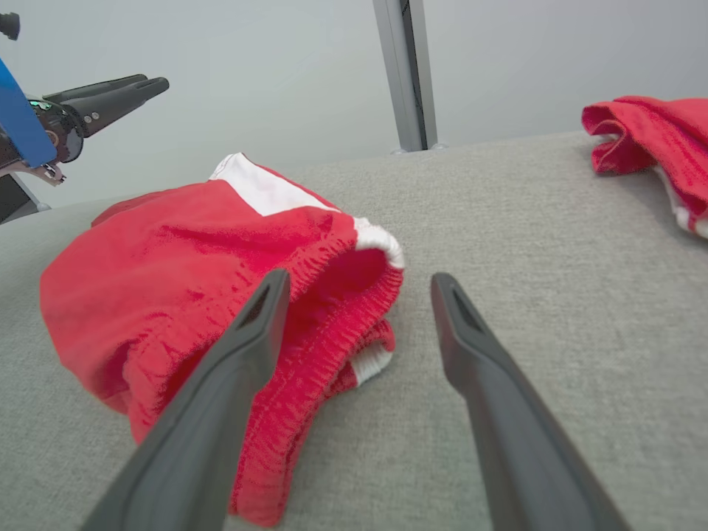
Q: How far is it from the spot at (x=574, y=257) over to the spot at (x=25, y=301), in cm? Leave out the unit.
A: 35.8
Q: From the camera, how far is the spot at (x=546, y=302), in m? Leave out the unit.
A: 0.150
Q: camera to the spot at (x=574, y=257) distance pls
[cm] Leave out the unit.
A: 16.6
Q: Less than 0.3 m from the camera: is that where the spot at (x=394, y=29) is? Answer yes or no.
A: no
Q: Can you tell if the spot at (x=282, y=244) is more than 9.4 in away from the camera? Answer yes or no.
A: no
